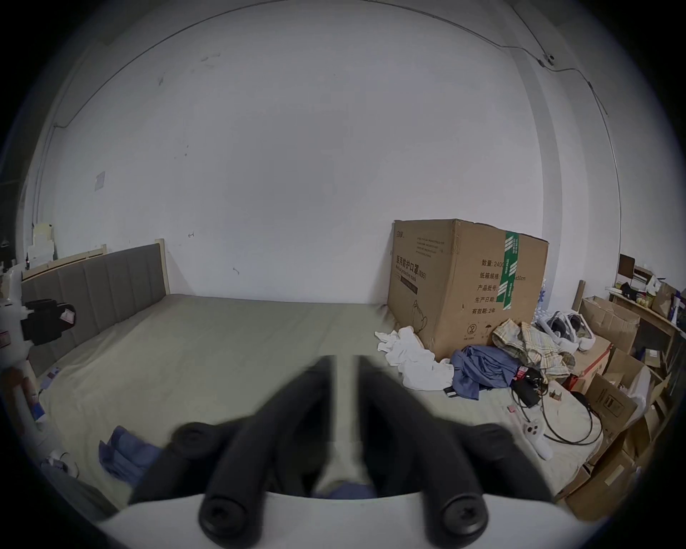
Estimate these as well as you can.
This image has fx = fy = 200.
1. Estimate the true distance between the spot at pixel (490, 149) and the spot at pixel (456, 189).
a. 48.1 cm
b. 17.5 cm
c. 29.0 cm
a
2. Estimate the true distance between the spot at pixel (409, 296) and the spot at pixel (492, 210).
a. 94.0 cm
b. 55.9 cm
a
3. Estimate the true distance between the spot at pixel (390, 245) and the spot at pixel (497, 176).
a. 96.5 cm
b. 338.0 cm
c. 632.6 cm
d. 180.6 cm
a
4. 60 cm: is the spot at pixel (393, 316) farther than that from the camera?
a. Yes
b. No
a
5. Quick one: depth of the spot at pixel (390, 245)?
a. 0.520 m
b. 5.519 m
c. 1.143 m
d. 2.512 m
c
